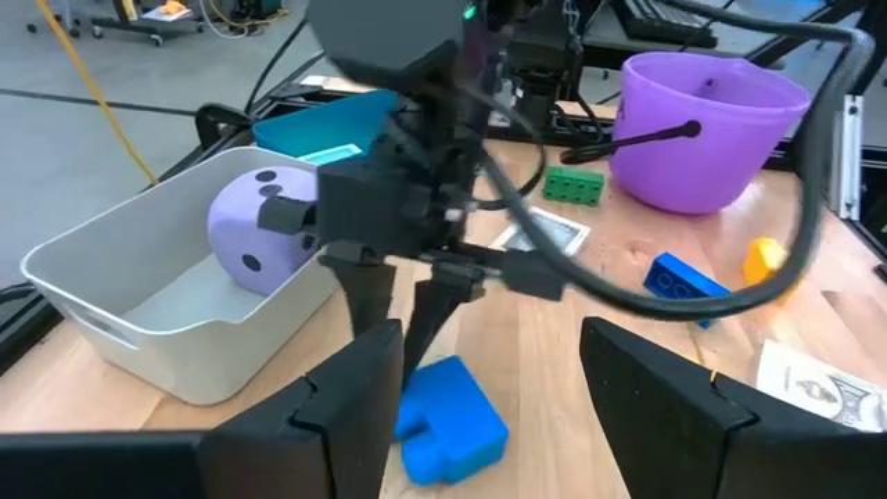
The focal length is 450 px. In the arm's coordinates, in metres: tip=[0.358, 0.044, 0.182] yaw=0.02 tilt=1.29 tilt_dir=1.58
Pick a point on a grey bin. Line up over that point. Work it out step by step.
Grey bin: pixel (103, 333)
Spot straight below the gripper: below the picture
Error right in the picture ≈ -0.215 m
Error up in the picture ≈ 0.114 m
Picture right, in the arm's axes = (cos(yaw), sin(yaw)) = (cos(0.02), sin(0.02)) = (1.000, 0.020)
Picture up, in the arm's axes = (-sin(yaw), cos(yaw)) = (-0.020, 1.000)
Move = error right * picture right + error up * picture up = -0.215 * (1.000, 0.020) + 0.114 * (-0.020, 1.000) = (-0.217, 0.110) m
Target = tip + move = (0.358, 0.044) + (-0.217, 0.110) = (0.141, 0.154) m
Length of the move = sqrt((-0.217)^2 + 0.110^2) = 0.243 m
Lined up already (within 0.02 m)? 0.243 >= 0.02, so no
